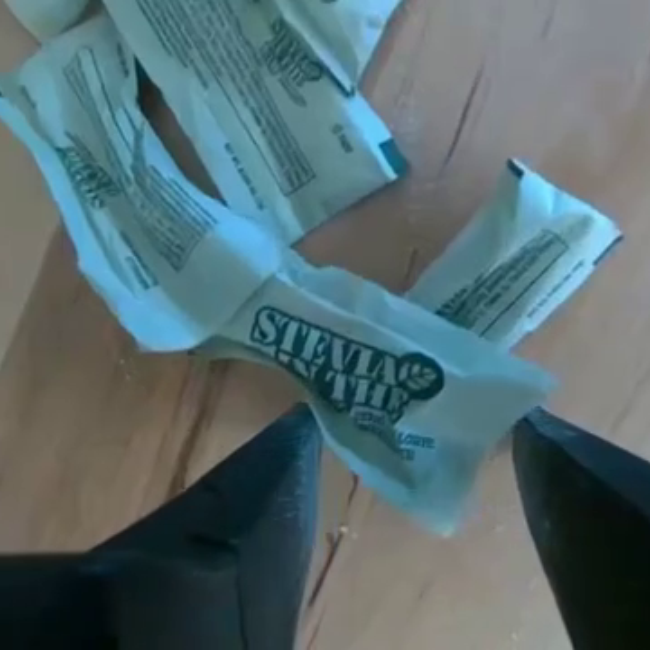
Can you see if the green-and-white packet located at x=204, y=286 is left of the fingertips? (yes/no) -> yes
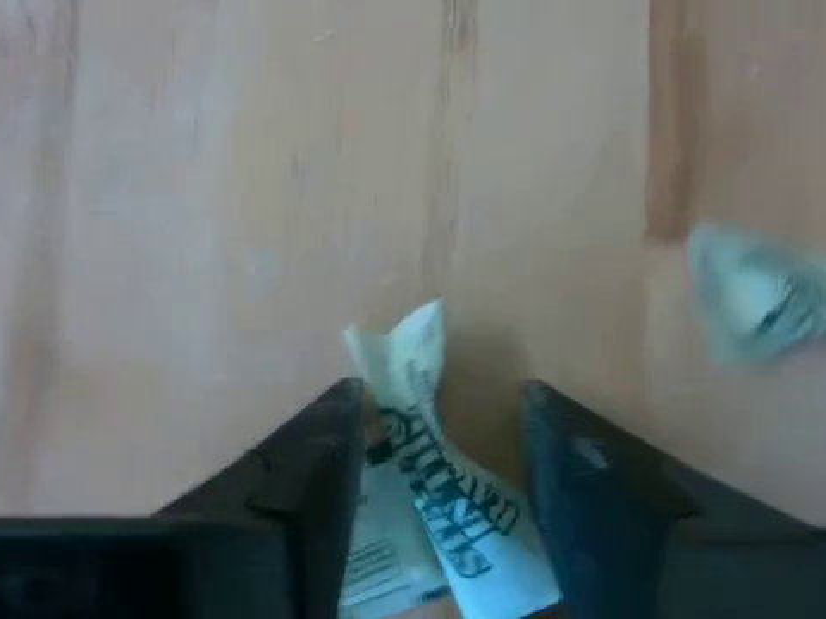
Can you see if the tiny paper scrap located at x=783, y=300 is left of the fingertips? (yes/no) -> no
